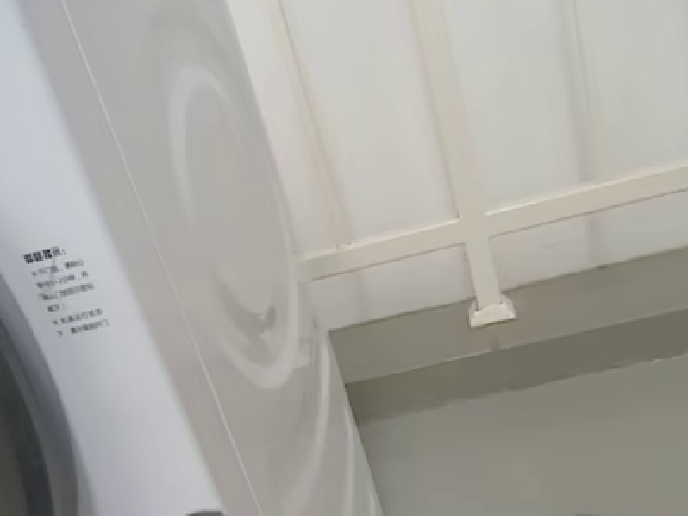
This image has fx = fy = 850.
How far does the camera sit from the spot at pixel (x=447, y=461) (metres)? No need to be exact.
1.2 m
Is the spot at pixel (x=438, y=346) more remote from the camera than the spot at pixel (x=409, y=471)? True or false?
true
0.6 m — is the spot at pixel (x=330, y=118) closer than that to the camera? True or false?
false
Which is nearer to the camera, would you say: the spot at pixel (x=318, y=437) or the spot at pixel (x=681, y=364)?
the spot at pixel (x=318, y=437)
How far does the spot at pixel (x=473, y=361) lie from the point of view of this shot (metres)? No need to be exact.
1.3 m
What's the 3D distance the spot at pixel (x=438, y=346) to the spot at pixel (x=409, y=471) (metres)? No need to be exact.
0.3 m
